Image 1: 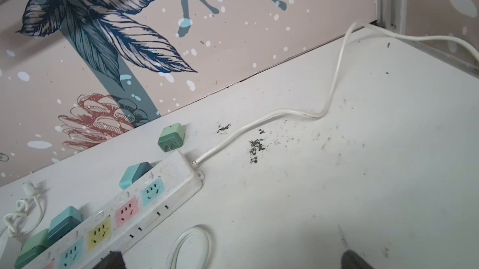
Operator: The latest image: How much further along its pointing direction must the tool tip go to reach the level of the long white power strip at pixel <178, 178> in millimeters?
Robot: Roughly 189 mm
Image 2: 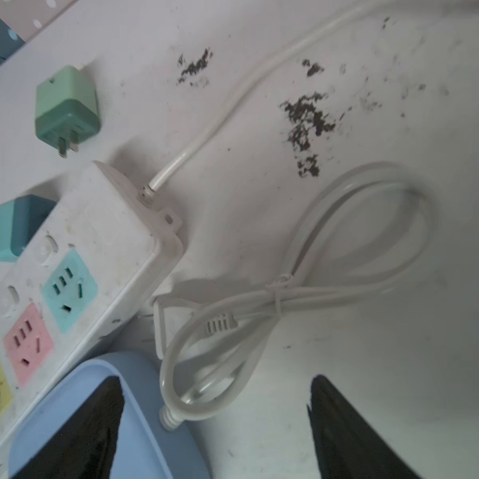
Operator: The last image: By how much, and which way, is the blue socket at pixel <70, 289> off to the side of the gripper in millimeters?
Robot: Left: 82 mm
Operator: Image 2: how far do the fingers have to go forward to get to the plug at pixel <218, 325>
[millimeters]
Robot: Roughly 44 mm
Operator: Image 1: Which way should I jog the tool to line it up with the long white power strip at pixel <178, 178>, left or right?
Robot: Left
